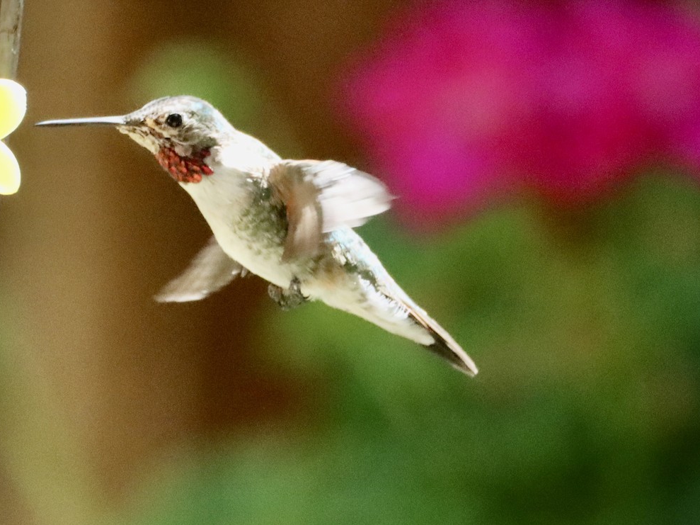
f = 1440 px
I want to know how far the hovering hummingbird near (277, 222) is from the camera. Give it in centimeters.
27.9 centimeters.

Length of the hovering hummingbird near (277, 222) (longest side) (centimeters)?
9.4 centimeters.

